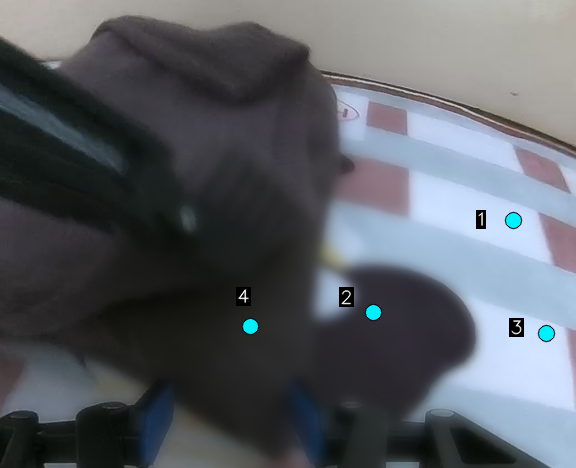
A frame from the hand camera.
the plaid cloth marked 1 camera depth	32 centimetres
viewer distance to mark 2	24 centimetres
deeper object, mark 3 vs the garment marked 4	mark 3
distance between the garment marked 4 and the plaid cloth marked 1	26 centimetres
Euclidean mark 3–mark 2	13 centimetres
